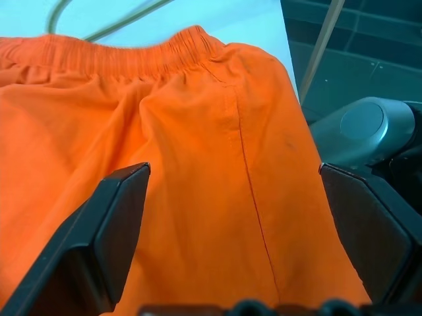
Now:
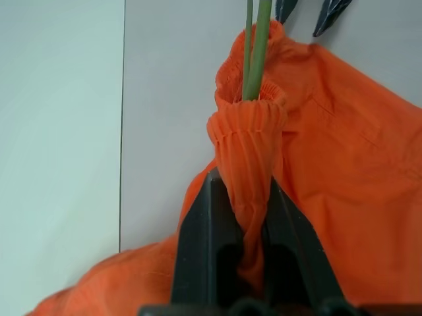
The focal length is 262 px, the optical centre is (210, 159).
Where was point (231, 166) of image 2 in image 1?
moved
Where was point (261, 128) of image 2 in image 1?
moved
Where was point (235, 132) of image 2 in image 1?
moved
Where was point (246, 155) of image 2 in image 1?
moved
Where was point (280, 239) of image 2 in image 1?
on the gripper
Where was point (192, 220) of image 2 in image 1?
on the gripper
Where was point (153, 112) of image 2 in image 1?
out of view
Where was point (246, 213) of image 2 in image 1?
moved
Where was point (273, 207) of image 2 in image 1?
on the gripper
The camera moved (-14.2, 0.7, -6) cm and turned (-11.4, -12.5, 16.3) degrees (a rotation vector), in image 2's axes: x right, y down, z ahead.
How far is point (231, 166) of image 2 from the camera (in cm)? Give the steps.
In image 1: it moved, so can't triangulate
Depth ≈ 6.5 cm
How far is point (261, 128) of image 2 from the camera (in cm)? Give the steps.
In image 1: it moved, so can't triangulate
Depth ≈ 6.5 cm
